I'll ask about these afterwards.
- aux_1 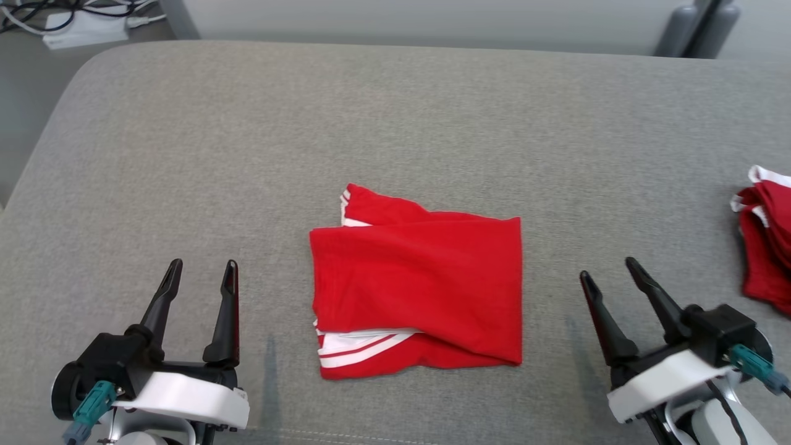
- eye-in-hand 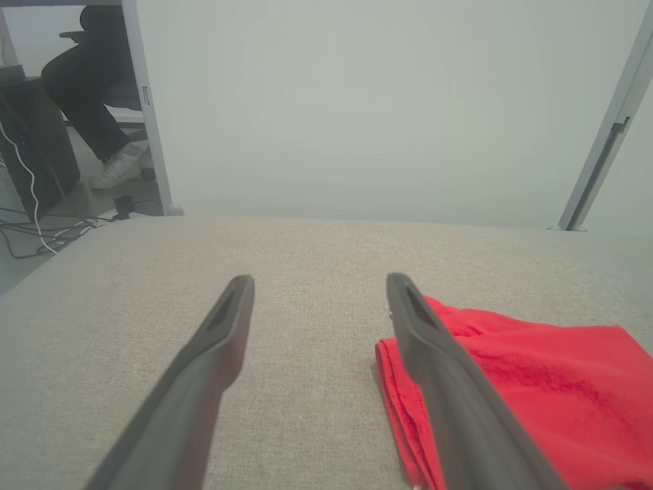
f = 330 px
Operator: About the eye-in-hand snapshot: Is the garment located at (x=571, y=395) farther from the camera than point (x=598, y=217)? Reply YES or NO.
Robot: NO
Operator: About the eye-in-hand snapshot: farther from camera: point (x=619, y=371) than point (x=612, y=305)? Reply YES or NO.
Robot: NO
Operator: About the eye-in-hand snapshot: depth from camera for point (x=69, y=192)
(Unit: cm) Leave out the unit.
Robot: 157.8
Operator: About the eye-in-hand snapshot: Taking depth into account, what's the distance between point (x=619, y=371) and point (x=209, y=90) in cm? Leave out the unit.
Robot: 78.7
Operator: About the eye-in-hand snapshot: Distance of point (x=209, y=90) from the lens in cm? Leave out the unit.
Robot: 71.2
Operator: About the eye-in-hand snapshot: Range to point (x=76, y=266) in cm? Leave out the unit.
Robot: 37.6
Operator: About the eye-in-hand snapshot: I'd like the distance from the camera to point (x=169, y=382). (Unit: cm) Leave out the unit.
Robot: 6.4
